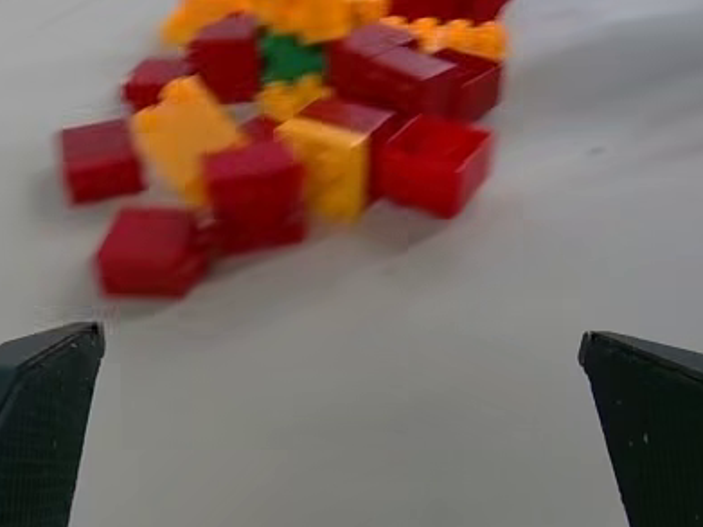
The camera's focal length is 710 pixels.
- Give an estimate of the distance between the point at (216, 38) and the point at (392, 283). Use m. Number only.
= 0.153
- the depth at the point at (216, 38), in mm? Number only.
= 313
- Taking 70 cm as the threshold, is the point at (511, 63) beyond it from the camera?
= nope
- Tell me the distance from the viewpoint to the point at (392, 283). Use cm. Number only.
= 22.8
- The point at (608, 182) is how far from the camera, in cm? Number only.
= 27.1
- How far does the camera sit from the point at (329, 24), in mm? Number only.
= 305
